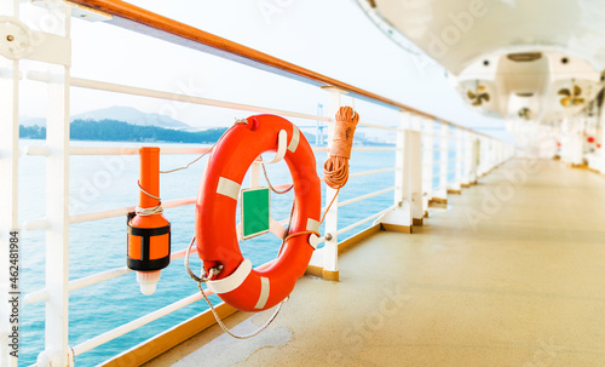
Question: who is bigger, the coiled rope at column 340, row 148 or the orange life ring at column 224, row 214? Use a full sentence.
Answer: When the coiled rope at column 340, row 148 is compared to the orange life ring at column 224, row 214, the one with the greater longest dimension is the orange life ring.

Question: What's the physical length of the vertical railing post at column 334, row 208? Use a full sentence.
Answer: The physical length of the vertical railing post at column 334, row 208 comes to roughly 3.5 feet.

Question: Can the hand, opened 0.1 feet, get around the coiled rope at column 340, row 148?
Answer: No.

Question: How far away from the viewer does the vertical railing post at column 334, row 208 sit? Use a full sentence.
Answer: The vertical railing post at column 334, row 208 has a depth from the camera of 9.6 feet.

